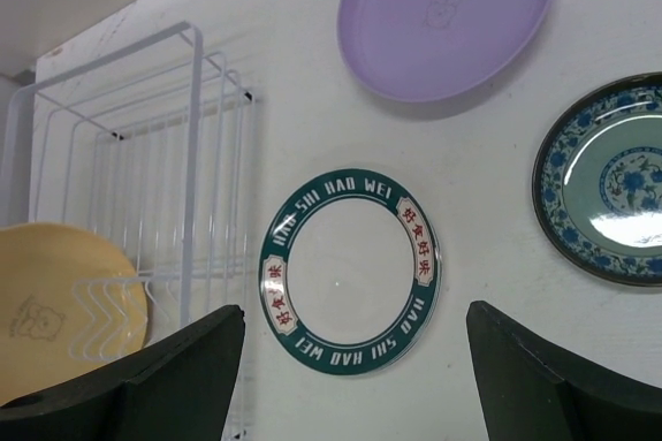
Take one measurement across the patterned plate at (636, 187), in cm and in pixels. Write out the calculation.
Physical size ~ 14.7 cm
Edge pixels: (634, 77), (634, 283)
Size in pixels = 283 - 77 = 206 px
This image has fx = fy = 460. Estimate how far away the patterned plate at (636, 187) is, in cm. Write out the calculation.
Depth = focal length * physical size / size in pixels = 460 * 14.7 / 206 = 32.8 cm
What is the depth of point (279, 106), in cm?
48.9
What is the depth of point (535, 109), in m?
0.36
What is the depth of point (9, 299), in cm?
42.9
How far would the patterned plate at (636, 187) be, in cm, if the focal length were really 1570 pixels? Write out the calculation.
Depth = focal length * physical size / size in pixels = 1570 * 14.7 / 206 = 112.0 cm
